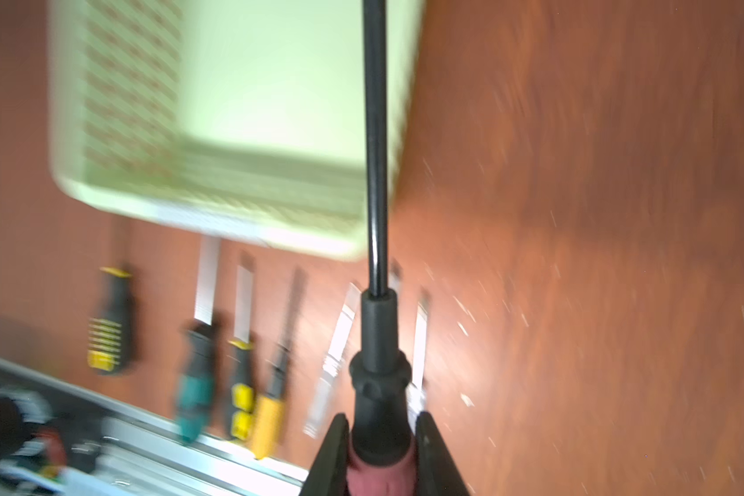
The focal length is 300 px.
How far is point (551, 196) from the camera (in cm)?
21.7
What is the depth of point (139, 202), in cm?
18.4
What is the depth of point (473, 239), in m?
0.230
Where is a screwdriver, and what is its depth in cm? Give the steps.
Pixel: (199, 377)
Endpoints: (188, 443), (220, 241)
Size in the image = √((220 - 188)² + (443 - 241)²) = 205 px
Real size ≈ 17.5 cm
Distance = focal length × real size / size in the image = 300 × 17.5 / 205 = 25.6 cm
